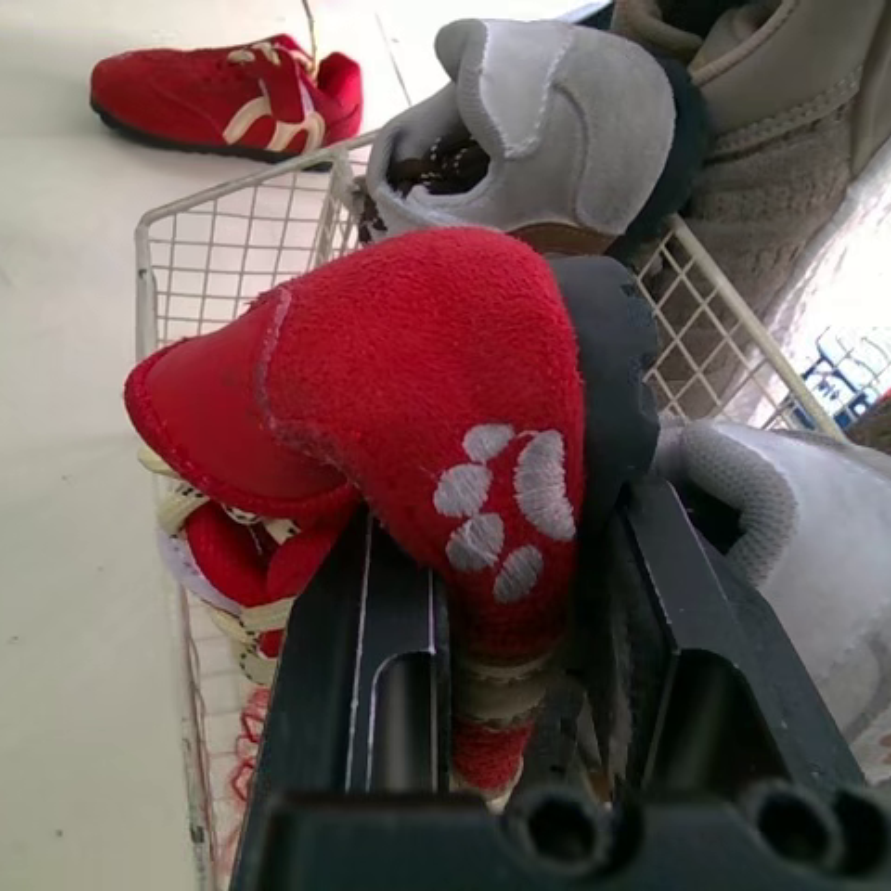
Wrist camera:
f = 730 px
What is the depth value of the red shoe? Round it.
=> The red shoe sits about 44 centimeters away.
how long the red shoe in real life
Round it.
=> Maybe 16 centimeters.
